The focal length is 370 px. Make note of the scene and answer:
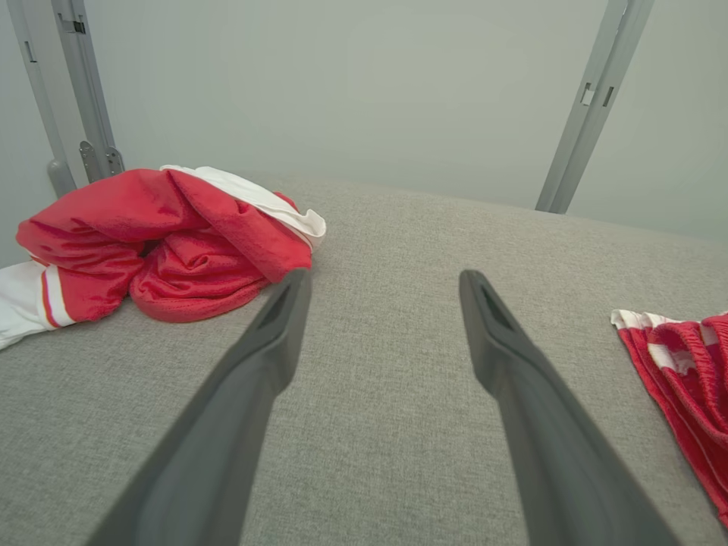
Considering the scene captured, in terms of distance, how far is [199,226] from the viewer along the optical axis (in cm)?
24.6

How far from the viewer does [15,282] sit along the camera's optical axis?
24.1 cm

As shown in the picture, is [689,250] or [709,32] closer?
[689,250]

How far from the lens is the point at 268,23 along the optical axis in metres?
0.600

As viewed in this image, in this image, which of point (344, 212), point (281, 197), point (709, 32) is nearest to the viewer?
point (281, 197)

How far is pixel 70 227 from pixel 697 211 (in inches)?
37.81

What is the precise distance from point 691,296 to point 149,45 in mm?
866

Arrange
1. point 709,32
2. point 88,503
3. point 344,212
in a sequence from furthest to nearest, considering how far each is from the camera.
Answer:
point 709,32 → point 344,212 → point 88,503

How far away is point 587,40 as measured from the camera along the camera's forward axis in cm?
56.1

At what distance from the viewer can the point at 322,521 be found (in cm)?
17.4

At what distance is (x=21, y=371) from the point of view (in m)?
0.207

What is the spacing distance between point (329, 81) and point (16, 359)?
1.952 feet

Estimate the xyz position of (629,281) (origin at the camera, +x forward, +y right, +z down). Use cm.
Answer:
(34.0, 25.4, 0.8)

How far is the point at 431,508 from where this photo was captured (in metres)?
0.181

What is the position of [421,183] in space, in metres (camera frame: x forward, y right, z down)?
(0.720, 0.114, -0.176)

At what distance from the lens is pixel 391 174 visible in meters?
0.718

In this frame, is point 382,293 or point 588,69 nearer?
point 382,293

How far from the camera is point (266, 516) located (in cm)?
17.3

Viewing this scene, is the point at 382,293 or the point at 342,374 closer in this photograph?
the point at 342,374

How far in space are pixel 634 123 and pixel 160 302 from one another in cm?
77.1

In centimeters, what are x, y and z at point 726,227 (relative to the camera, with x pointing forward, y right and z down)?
(69.5, 73.3, -9.1)

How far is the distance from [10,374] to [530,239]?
16.60 inches

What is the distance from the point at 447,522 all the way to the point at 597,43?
71.2cm
